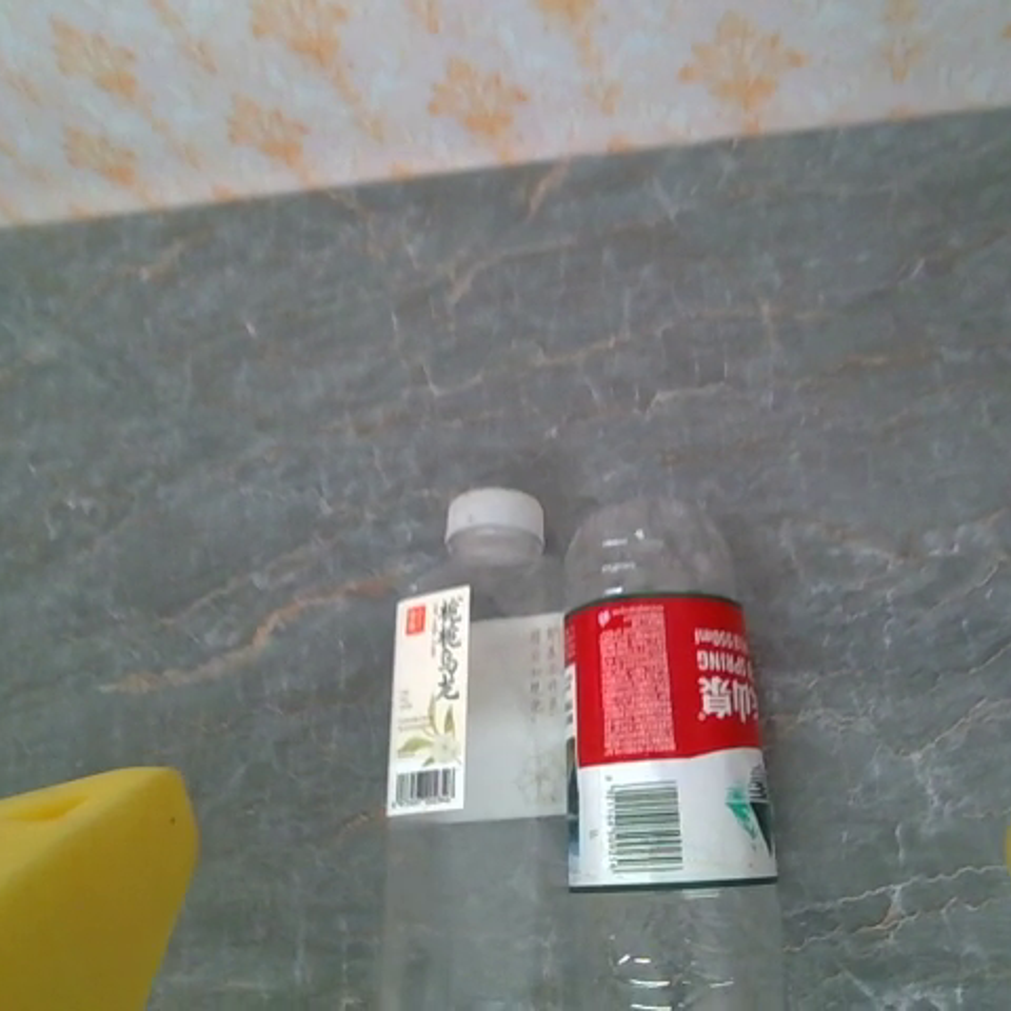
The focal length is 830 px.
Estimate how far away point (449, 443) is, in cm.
40.3
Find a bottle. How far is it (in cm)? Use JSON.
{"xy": [677, 915], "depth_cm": 23.7}
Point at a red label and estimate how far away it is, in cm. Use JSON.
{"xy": [662, 664], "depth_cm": 26.8}
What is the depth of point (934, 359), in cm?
33.9
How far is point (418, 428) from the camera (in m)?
0.413
